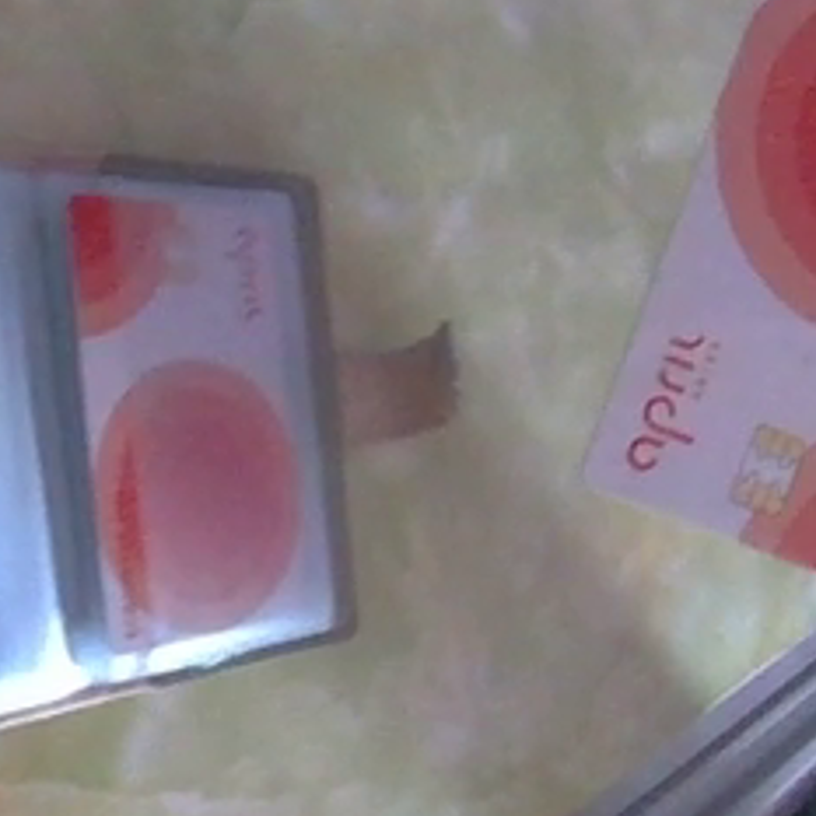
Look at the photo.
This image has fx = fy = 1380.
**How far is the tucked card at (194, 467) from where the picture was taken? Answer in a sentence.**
The camera is separated from the tucked card at (194, 467) by 27.0cm.

